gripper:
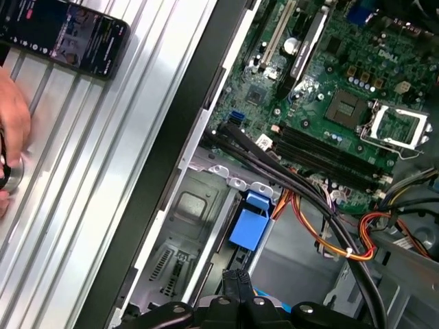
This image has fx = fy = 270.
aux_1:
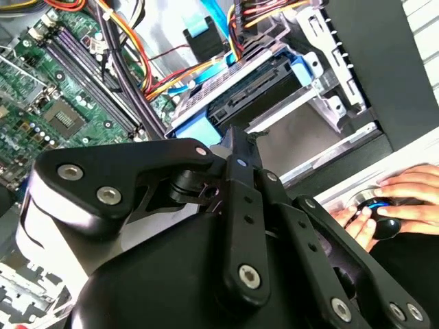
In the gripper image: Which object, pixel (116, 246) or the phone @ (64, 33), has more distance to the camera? the phone @ (64, 33)
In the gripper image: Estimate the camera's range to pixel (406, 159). 34.7 centimeters
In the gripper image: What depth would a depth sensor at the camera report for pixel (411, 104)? 33.7 centimeters
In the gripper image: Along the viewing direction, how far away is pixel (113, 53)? 34.0 centimeters
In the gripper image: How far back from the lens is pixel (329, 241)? 32.3 centimeters
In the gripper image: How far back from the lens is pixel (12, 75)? 35.4 centimeters
